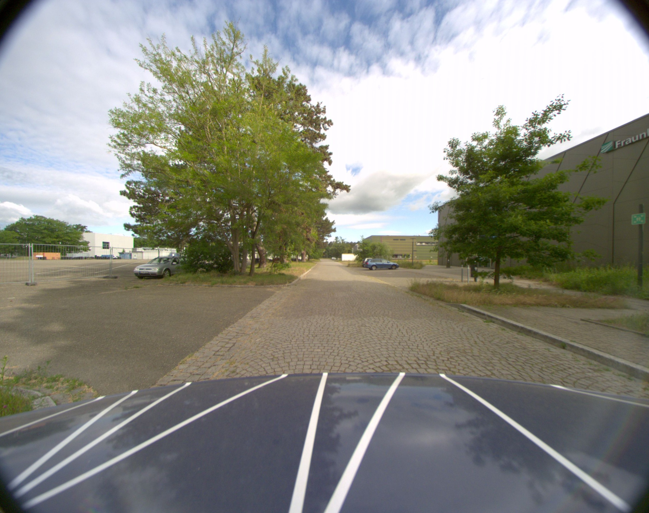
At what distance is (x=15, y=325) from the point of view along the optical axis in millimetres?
5327

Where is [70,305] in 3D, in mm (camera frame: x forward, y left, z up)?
(7419, 8298, -1521)

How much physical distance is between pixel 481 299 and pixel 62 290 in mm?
17086

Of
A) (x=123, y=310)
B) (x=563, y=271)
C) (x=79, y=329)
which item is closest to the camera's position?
(x=79, y=329)

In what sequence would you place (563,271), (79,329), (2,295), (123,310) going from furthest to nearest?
1. (563,271)
2. (2,295)
3. (123,310)
4. (79,329)

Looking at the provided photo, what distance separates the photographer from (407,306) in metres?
7.72

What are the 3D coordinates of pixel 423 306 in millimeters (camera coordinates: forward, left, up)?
(7890, -3383, -1652)

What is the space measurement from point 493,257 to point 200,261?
1602 centimetres

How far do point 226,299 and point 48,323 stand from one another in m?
4.37

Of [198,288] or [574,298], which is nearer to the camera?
[574,298]

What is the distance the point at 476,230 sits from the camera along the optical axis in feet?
30.7

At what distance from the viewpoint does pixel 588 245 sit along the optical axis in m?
16.5

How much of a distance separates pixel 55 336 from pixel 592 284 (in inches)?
731

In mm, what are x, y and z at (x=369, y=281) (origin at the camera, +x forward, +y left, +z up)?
(15725, -2991, -1560)

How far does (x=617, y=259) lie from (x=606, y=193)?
14.9 ft

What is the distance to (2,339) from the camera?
4.56 m

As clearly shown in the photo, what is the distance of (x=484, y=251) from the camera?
8.88 m

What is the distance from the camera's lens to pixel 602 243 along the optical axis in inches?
621

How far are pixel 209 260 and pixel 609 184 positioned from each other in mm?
26602

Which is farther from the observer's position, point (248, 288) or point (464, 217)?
point (248, 288)

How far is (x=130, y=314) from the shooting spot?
633cm

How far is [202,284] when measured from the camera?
11.9m

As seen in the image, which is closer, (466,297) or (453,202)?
(466,297)
